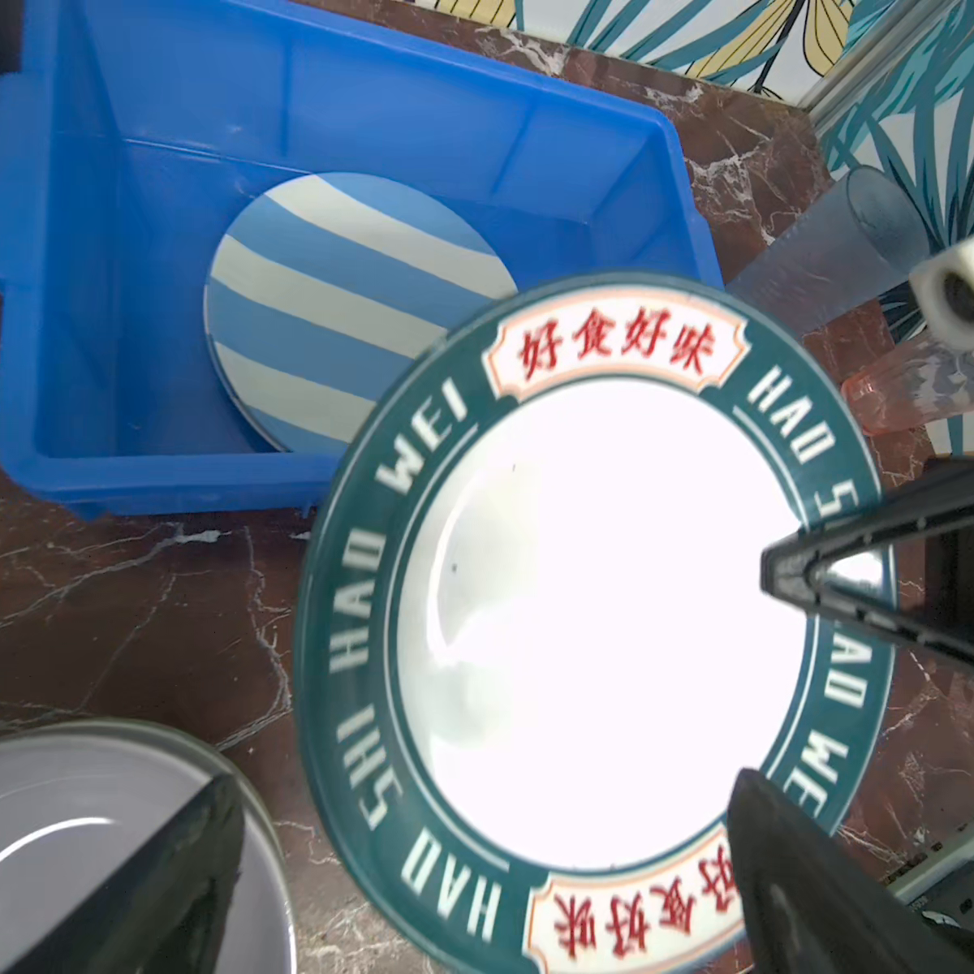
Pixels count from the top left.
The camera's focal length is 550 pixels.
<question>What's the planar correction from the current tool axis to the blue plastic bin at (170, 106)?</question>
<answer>To line the gripper up with the blue plastic bin at (170, 106) in its own frame, it should move 0.176 m to the left and 0.129 m up.</answer>
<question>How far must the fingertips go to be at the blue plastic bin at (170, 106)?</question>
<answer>The blue plastic bin at (170, 106) lies roughly 0.379 m from the fingertips.</answer>
